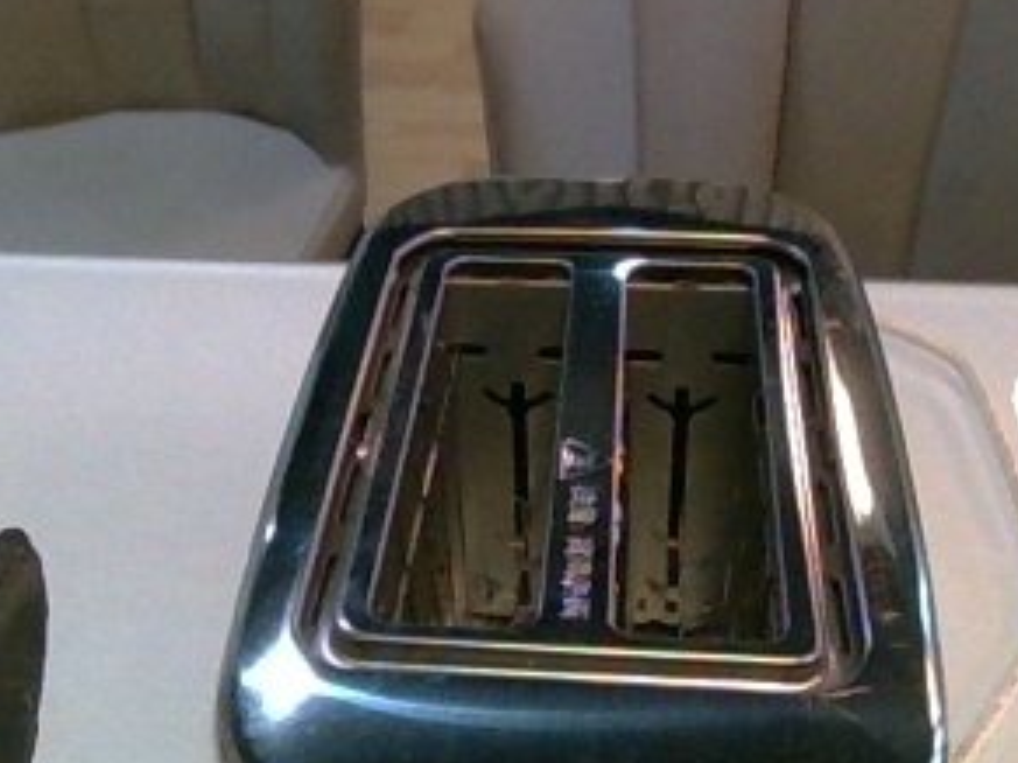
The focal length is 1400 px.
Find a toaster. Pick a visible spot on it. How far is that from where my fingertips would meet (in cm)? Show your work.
Where the fingertips would meet: pixel (610, 592), depth ≈ 10.0 cm
Toaster: pixel (582, 715), depth ≈ 27.8 cm
Forward = object depth - fingertip depth = 27.8 - 10.0 = 17.8 cm
Right of the fingertips ≈ 0.8 cm
Down from the fingertips ≈ 6.5 cm
Distance = √(forward² + right² + down²) = √(17.8² + 0.8² + 6.5²) = 19.0 cm
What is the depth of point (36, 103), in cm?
153.0
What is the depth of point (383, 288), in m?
0.407
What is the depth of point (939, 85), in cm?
108.9
